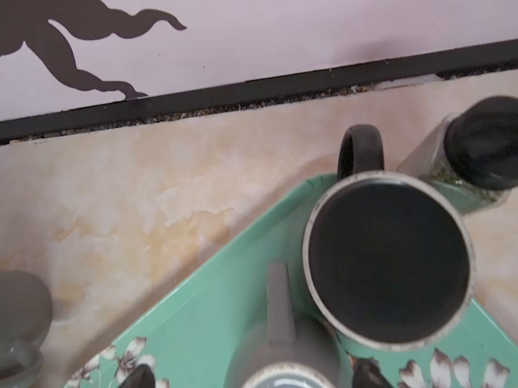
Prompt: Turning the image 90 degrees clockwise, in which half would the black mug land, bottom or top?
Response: bottom

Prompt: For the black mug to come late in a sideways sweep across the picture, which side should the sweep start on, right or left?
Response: left

